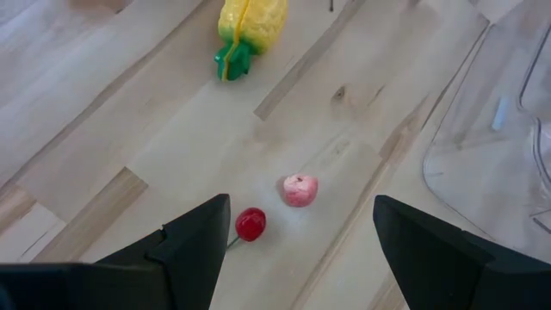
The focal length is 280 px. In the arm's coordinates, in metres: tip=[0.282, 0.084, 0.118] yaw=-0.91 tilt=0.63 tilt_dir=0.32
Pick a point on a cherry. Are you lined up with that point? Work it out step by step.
Cherry: at (250, 224)
Spot straight below the gripper: (258, 215)
Offset right in the picture ~ -0.006 m
Offset up in the picture ~ -0.006 m
Picture right, in the arm's axes = (cos(yaw), sin(yaw)) = (cos(-0.91), sin(-0.91)) = (0.614, -0.790)
Picture up, in the arm's axes = (-sin(yaw), cos(yaw)) = (0.790, 0.614)
Move = offset right * picture right + offset up * picture up = -0.006 * (0.614, -0.790) + (-0.006) * (0.790, 0.614) = (-0.008, 0.001) m
Target = tip + move = (0.282, 0.084) + (-0.008, 0.001) = (0.274, 0.085) m
Length of the move = sqrt((-0.008)**2 + 0.001**2) = 0.008 m
Lined up (within 0.02 m)? 0.008 < 0.02, so yes
